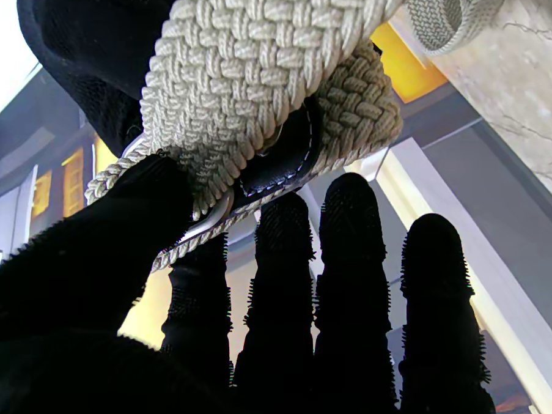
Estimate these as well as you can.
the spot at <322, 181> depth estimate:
48.7 cm.
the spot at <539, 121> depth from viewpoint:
31.5 cm.
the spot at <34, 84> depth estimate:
100.9 cm.
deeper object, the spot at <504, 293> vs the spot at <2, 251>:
The spot at <2, 251>.
